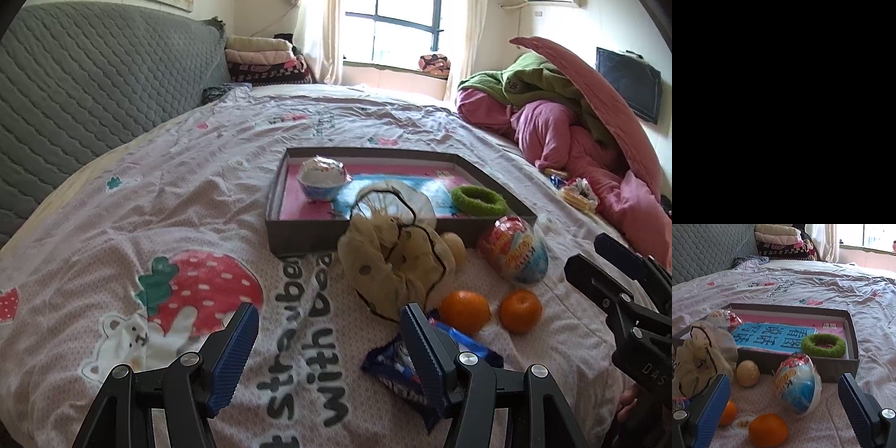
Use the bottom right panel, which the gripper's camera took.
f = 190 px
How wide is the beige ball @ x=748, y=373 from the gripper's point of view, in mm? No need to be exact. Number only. 30
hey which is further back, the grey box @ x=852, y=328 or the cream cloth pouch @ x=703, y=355 grey box
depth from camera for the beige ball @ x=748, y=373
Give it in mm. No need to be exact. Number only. 220
